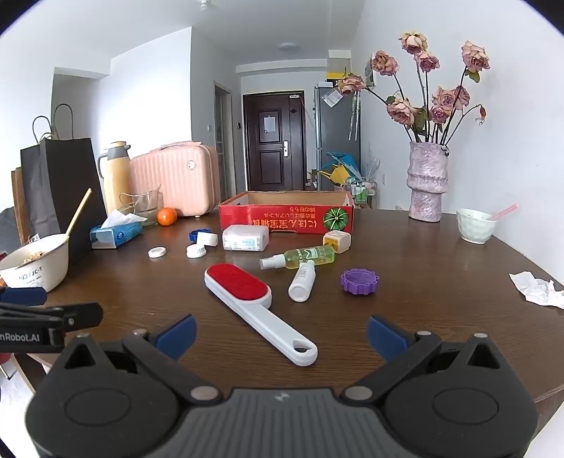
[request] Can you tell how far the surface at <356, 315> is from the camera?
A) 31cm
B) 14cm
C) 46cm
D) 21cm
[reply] A
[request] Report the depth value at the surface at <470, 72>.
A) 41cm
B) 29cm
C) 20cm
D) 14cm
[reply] A
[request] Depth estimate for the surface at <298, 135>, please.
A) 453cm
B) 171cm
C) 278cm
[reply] A
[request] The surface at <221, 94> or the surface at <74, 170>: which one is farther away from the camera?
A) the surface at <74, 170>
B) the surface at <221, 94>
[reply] B
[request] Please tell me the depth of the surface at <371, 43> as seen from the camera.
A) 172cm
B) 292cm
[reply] A
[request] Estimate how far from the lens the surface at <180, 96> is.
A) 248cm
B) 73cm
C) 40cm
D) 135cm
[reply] A
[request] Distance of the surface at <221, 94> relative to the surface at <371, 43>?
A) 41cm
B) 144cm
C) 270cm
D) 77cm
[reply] C
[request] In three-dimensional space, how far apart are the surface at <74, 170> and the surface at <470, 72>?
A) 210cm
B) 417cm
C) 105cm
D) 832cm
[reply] C
